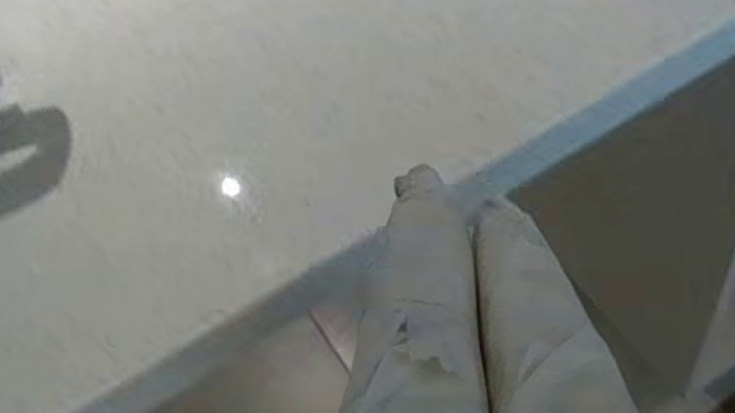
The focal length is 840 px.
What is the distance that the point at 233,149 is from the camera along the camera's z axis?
0.516 meters

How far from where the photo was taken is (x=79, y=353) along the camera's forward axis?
17.61 inches

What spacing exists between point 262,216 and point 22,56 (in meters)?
0.242

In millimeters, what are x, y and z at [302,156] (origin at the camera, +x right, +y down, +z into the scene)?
(-38, -29, 503)

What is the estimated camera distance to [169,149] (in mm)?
525

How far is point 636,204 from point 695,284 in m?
0.118

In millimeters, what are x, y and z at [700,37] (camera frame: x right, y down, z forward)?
(201, -102, 509)

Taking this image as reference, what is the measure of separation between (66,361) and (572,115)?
31.4cm

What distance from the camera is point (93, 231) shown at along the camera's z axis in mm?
497

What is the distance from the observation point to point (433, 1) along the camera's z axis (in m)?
0.560

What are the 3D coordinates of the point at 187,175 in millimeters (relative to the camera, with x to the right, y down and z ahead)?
(-107, -17, 509)

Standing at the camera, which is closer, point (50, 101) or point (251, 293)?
point (251, 293)

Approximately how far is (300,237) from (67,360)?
0.140m

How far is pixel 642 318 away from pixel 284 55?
730 mm

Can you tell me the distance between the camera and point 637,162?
2.830 ft

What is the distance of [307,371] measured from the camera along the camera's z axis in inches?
54.88

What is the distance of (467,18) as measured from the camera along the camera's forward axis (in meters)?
0.545

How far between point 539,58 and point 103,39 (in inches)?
11.70

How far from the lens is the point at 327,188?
485 millimetres
